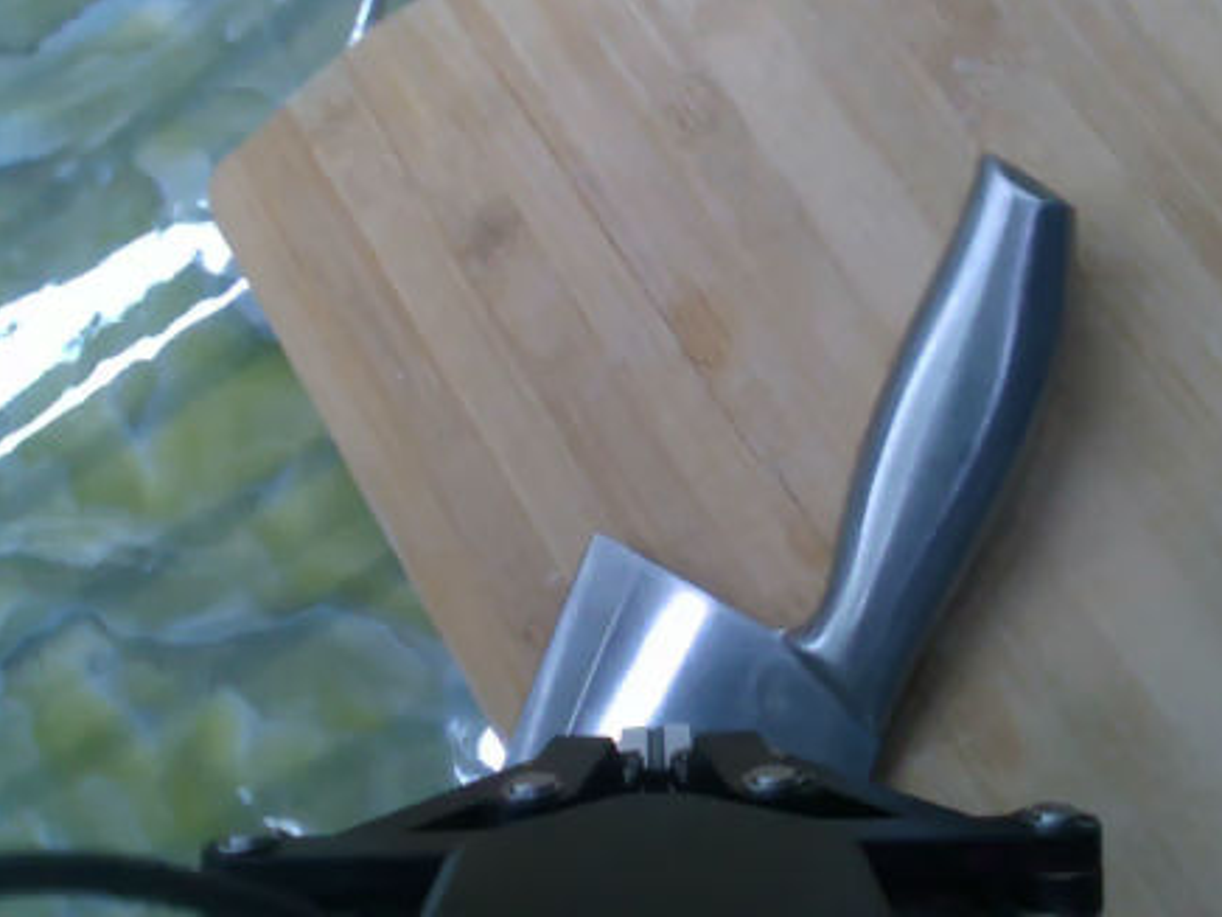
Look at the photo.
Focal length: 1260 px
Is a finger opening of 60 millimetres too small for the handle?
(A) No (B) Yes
A
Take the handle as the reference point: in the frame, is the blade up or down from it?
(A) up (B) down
B
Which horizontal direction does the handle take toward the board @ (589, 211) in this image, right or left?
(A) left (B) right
A
